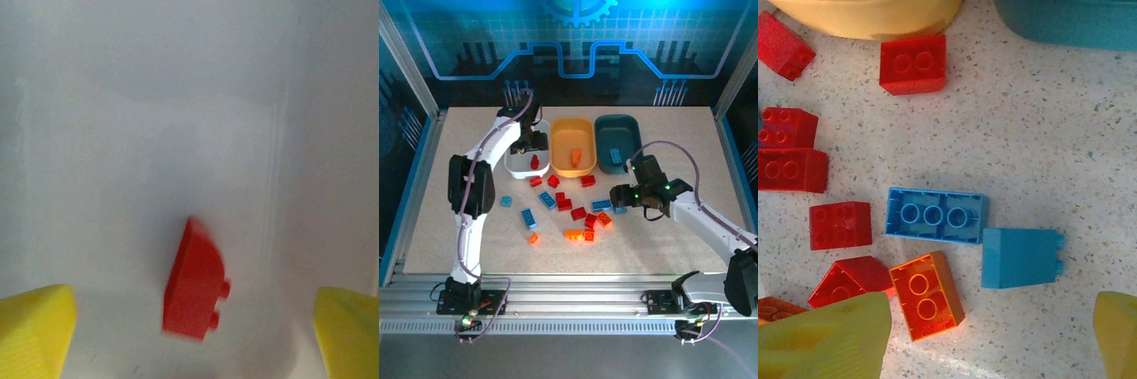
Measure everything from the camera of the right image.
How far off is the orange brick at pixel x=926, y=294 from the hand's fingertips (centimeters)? 11.6 centimetres
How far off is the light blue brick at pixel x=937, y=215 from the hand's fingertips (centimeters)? 11.9 centimetres
